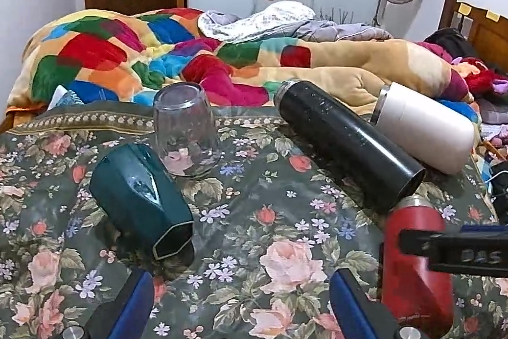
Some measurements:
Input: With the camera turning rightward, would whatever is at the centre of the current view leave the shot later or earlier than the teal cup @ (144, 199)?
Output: later
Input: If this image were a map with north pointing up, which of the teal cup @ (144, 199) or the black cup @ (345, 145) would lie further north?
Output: the black cup
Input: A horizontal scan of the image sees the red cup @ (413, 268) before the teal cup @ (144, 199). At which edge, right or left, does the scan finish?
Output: left
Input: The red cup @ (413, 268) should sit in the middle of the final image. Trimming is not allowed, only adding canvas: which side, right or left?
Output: right
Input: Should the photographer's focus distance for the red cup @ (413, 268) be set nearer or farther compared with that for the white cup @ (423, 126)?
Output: nearer
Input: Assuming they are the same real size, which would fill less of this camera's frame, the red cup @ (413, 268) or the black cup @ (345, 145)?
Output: the black cup
